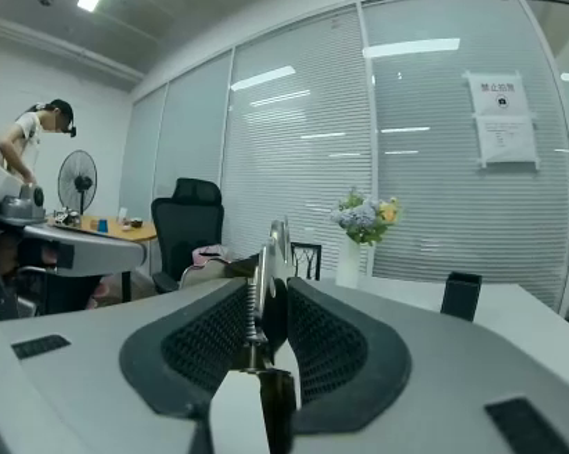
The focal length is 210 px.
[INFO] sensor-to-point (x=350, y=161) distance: 105.9 centimeters
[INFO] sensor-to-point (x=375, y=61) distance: 90.9 centimeters
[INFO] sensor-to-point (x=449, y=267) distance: 89.8 centimeters
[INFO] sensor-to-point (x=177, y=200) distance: 114.9 centimeters
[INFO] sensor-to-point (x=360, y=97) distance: 98.3 centimeters
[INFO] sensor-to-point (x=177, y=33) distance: 173.8 centimeters
